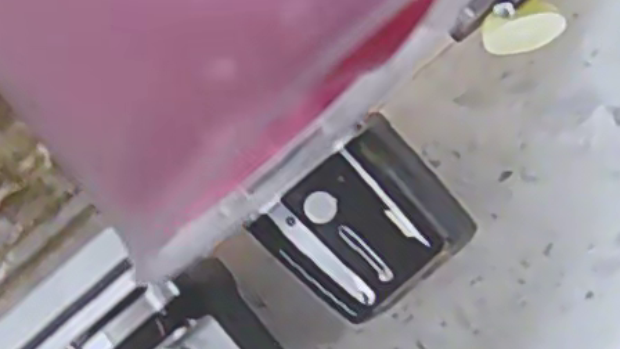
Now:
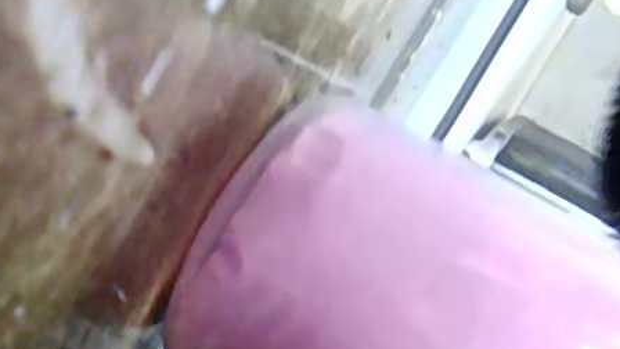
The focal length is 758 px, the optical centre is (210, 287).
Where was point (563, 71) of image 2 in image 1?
[436, 86]
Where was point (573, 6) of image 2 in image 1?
[457, 32]
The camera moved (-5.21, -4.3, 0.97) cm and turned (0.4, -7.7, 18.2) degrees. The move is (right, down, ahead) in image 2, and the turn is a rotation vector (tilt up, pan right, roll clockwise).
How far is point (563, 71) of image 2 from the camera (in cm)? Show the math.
In image 1: (436, 86)
Lens distortion: small
Without the rotation = (436, 86) rotated by (-0.4, 7.7, -18.2) degrees = (471, 3)
Disparity in x = 471 − 563 = -92 px
Pixels from centre = 471 − 210 = 261 px
Depth = (focal length × move right − pixels from centre × move ahead) ÷ disparity = (758 × (-5.21) − 261 × 0.97) ÷ (-92) = (-3949.18 − 253.17) ÷ (-92) = -4202.35 ÷ (-92) = 45.7 cm
